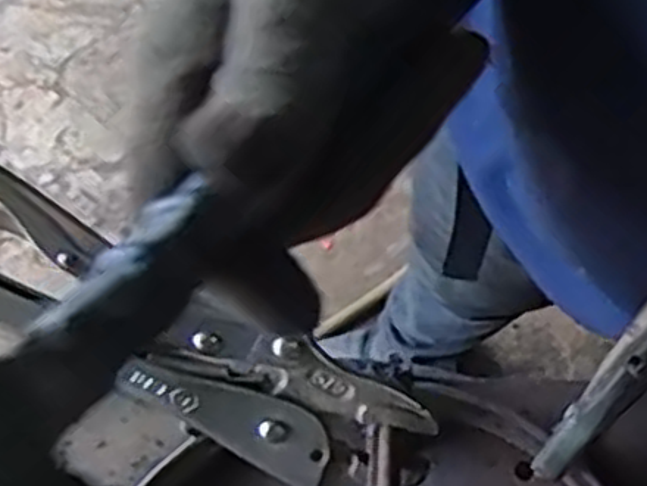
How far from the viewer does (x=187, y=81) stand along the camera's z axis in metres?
0.25

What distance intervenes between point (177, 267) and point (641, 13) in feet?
0.45

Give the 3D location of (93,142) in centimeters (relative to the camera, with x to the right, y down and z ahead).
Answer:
(-30.9, -13.4, 135.6)

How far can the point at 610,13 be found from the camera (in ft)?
0.85

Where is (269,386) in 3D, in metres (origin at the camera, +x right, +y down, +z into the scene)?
(-0.017, 0.045, 0.301)

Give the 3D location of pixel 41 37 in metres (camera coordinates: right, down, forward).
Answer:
(-0.401, -0.291, 1.459)

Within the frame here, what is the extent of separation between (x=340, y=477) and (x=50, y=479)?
12.9 cm

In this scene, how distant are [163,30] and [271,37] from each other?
3.4 centimetres

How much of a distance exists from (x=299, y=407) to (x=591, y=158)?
0.12 meters

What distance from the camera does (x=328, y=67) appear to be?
24.0cm

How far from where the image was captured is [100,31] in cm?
146.5

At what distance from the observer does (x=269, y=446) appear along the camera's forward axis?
0.30 meters

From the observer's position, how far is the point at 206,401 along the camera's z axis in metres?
0.30

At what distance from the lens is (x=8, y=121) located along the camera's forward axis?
1413 mm

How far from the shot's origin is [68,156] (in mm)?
1379

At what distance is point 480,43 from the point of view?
0.938ft
